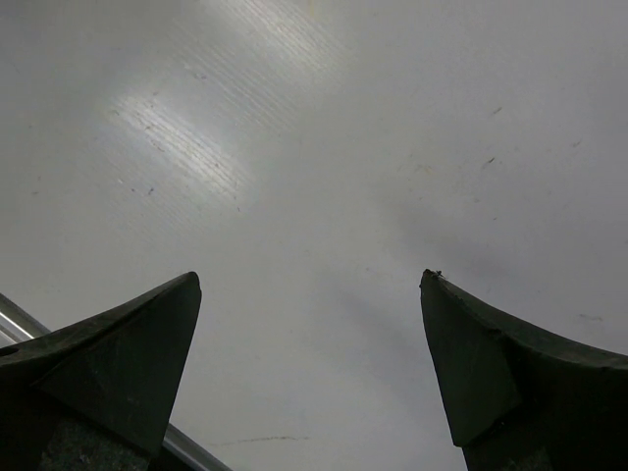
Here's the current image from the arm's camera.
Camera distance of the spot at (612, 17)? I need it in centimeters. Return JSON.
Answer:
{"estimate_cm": 25.5}
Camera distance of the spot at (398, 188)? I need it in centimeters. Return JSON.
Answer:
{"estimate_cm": 29.7}
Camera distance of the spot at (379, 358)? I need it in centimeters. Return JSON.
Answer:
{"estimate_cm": 33.3}
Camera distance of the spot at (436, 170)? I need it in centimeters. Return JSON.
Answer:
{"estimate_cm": 29.1}
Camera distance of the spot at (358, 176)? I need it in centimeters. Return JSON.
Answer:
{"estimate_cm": 29.8}
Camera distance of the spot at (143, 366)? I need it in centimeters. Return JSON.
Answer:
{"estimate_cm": 10.4}
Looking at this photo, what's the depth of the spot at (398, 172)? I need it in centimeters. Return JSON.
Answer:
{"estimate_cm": 29.4}
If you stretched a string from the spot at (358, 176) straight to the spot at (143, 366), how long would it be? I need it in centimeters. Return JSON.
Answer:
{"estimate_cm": 22.4}
